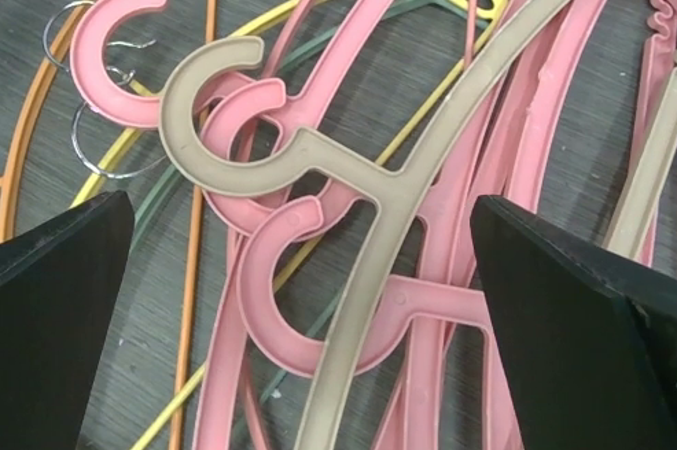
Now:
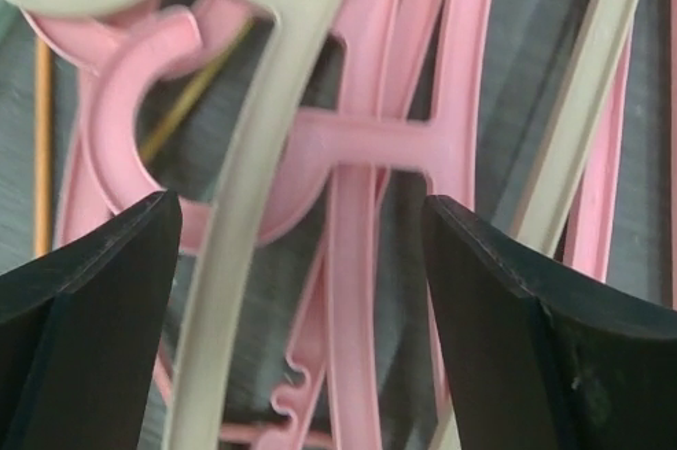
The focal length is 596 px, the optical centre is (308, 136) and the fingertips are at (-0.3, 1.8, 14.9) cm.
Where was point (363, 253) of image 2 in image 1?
[433, 384]
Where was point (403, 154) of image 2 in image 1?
[466, 312]
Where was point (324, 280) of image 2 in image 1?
[402, 405]
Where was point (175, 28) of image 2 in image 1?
[304, 206]
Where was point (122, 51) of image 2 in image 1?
[266, 220]
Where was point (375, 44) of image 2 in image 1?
[449, 225]
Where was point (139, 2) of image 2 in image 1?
[280, 188]
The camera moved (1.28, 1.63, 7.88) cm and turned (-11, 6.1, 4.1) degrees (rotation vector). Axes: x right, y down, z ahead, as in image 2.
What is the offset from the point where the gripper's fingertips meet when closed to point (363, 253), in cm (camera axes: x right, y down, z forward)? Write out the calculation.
In image 1: (433, 384)
Lens distortion: too large to triangulate
Estimated depth ≈ 20.2 cm
Right of the camera = (x − centre x) × depth ÷ focal length = (363 − 308) × 20.2 ÷ 596 = 1.9 cm
Down from the camera = (y − centre y) × depth ÷ focal length = (253 − 136) × 20.2 ÷ 596 = 4.0 cm
Offset = (right, down, depth) − fingertips = (1.9, 4.0, 20.2) − (-0.3, 1.8, 14.9) = (2.2, 2.2, 5.3) cm
Is that point where the fingertips would close? no
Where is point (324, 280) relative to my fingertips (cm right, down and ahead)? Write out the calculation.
In image 1: (402, 405)
Lens distortion: small
Without the rotation = (402, 405) rotated by (11, -6.1, -4.1) degrees = (347, 270)
Shift in x = 347 − 324 = 23 px
Pixels from centre = 347 − 308 = 39 px
Depth = (focal length × move right − pixels from centre × move ahead) ÷ shift = (596 × 1.28 − 39 × 7.88) ÷ 23 = (762.88 − 307.32) ÷ 23 = 455.56 ÷ 23 = 19.8 cm
Right of the camera = (x − centre x) × depth ÷ focal length = (324 − 308) × 19.8 ÷ 596 = 0.5 cm
Down from the camera = (y − centre y) × depth ÷ focal length = (280 − 136) × 19.8 ÷ 596 = 4.8 cm
Offset = (right, down, depth) − fingertips = (0.5, 4.8, 19.8) − (-0.3, 1.8, 14.9) = (0.8, 3.0, 4.9) cm
Is that point where the fingertips would close? no
